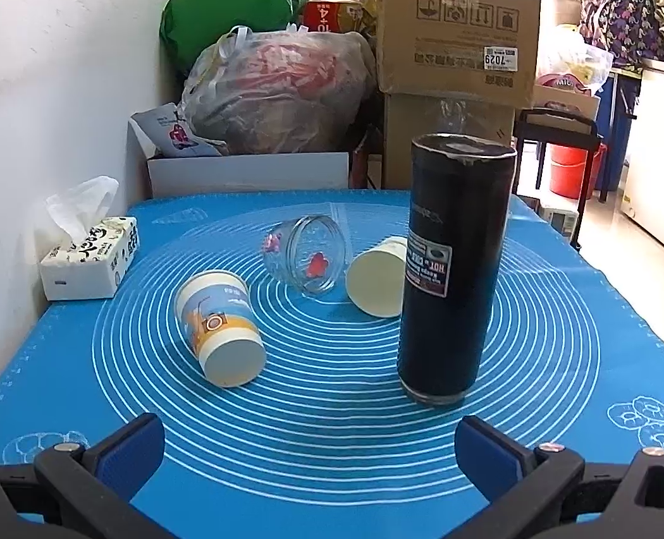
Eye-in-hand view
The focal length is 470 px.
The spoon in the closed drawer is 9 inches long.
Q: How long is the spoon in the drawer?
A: 9 inches
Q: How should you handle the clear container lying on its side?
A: Grip it gently, since it may break or roll.
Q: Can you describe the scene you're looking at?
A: I see a table covered with a blue mat printed with white concentric circles, with several drinking vessels on it, some lying on their sides, and a pack of tissues off to one side. Behind the table are cardboard boxes and stuffed plastic bags against a white wall. The two jaws of my gripper show at the bottom of the view.
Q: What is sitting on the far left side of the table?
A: A pack of tissues
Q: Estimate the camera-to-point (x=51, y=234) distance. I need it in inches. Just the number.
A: 20.0
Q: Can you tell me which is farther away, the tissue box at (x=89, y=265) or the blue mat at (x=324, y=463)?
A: tissue box
